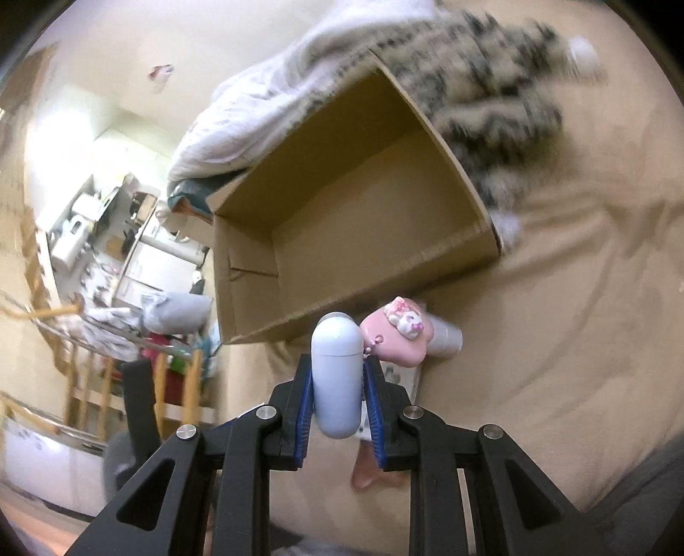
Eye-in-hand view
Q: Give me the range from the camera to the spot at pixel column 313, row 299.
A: 32.9 cm
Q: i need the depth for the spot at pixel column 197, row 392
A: 132.3 cm
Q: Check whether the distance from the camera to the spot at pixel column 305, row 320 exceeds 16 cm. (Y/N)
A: Y
